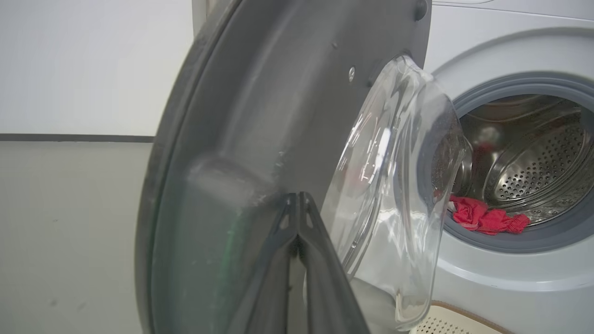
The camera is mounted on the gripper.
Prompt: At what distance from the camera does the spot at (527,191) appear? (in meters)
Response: 0.648m

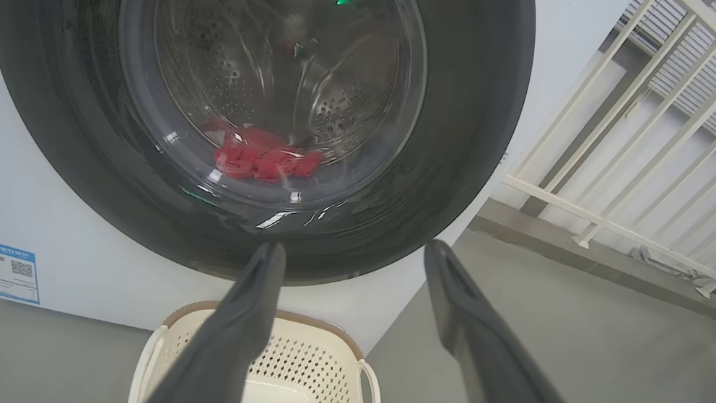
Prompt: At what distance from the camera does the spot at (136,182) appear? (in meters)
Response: 0.376m

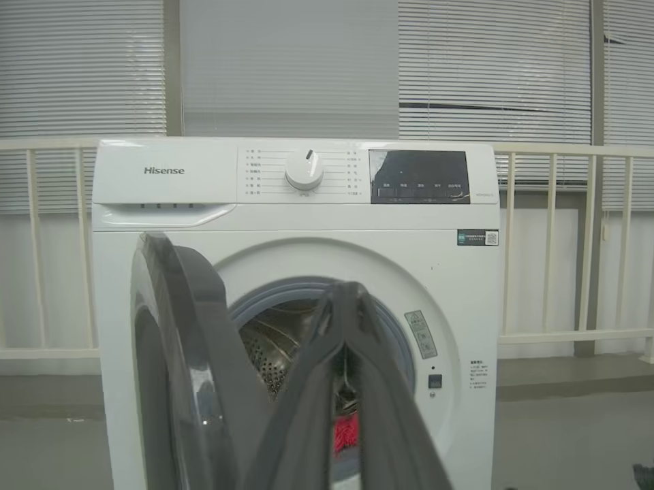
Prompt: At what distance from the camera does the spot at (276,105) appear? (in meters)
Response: 1.313m

